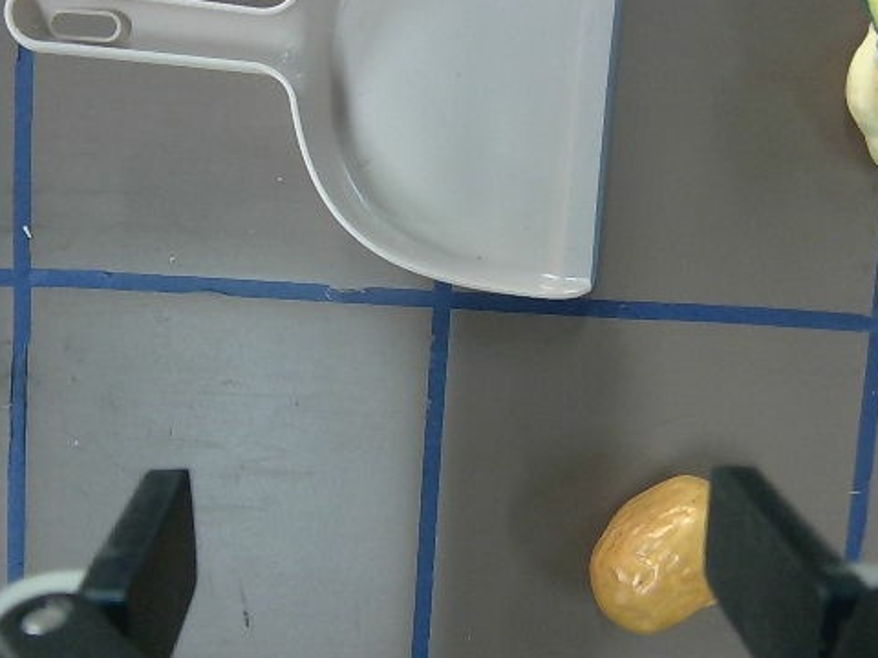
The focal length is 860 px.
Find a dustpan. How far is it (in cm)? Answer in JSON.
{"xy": [474, 90], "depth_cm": 46.1}
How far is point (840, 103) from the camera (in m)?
0.46
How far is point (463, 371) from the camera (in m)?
0.48
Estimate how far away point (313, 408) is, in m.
0.49
